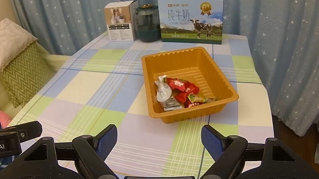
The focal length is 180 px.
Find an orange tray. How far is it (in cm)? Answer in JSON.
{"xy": [227, 90], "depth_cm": 43.4}
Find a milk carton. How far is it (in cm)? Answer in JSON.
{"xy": [190, 19], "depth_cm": 71.5}
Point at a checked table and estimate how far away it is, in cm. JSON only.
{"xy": [102, 92], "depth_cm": 57.0}
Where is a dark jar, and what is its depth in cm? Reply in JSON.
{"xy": [148, 23], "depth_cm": 78.4}
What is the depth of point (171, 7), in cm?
70.6
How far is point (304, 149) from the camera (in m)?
0.986
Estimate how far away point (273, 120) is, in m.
1.238
